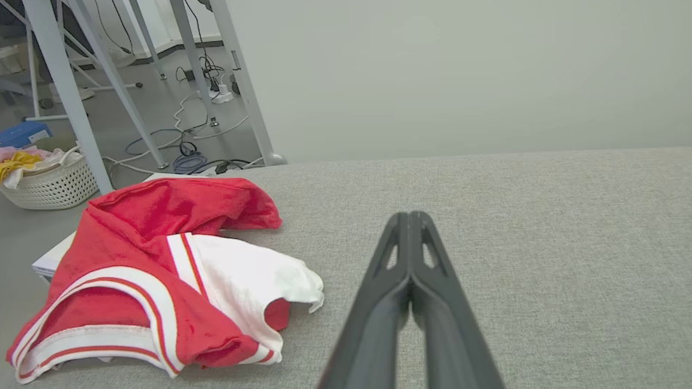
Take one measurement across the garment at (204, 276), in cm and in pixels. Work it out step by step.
Actual span ≈ 21.7 cm
Edge pixels: (51, 282), (313, 272)
Apparent span = √((313 − 51)² + (282 − 272)²) = 262 px
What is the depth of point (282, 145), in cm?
73.9
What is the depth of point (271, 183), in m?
0.44
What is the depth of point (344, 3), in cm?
56.0
